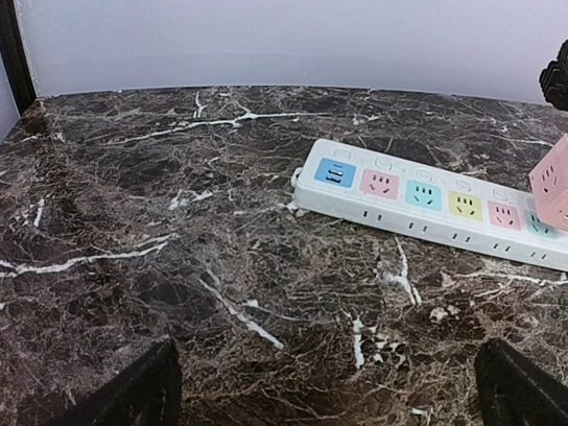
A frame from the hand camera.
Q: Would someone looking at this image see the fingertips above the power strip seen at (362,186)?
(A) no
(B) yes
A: A
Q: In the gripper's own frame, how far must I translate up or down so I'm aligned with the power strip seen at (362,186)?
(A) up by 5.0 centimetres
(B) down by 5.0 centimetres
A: B
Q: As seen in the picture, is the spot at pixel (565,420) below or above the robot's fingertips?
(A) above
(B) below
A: B
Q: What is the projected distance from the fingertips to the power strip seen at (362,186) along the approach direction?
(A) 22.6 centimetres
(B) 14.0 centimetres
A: A
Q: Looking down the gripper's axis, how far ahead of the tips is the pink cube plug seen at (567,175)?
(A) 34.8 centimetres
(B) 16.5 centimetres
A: B
